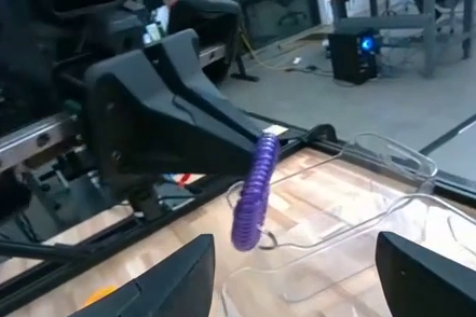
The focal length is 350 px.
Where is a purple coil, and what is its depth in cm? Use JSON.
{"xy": [253, 204], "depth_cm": 13.2}
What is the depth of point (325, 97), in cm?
355.5
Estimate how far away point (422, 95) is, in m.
2.99
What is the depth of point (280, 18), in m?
5.40
